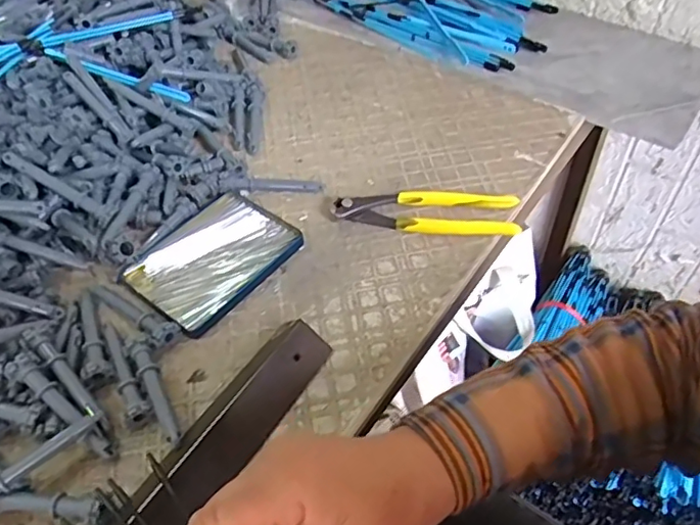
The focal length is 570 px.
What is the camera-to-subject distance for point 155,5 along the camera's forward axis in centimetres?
65.1

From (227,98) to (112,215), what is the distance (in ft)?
0.655

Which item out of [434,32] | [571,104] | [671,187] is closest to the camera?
[571,104]

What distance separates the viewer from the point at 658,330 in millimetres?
317

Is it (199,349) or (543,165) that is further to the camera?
(543,165)

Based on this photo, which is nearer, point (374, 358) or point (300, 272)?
point (374, 358)

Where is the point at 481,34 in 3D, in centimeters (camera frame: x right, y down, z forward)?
(15.8, -27.3, 67.7)

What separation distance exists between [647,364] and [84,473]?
1.182 feet

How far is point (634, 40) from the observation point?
0.658m

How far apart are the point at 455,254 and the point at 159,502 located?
0.944 feet

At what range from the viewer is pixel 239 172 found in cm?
56.0

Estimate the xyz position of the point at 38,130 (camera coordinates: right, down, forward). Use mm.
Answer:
(-268, -114, 515)

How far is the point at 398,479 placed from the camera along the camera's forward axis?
0.842 feet

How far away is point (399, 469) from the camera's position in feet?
0.858

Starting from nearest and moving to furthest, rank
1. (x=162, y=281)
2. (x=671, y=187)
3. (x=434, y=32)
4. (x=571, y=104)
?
(x=162, y=281) → (x=571, y=104) → (x=434, y=32) → (x=671, y=187)

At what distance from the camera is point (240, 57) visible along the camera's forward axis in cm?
69.5

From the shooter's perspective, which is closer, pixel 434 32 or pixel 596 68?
pixel 596 68

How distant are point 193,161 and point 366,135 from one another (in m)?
0.174

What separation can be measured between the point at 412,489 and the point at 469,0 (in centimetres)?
66.9

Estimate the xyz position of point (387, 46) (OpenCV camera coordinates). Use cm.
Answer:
(4.8, -27.1, 71.6)

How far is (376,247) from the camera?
0.500 meters

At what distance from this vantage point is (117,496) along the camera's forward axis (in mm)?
354

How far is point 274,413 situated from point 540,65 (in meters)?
0.491
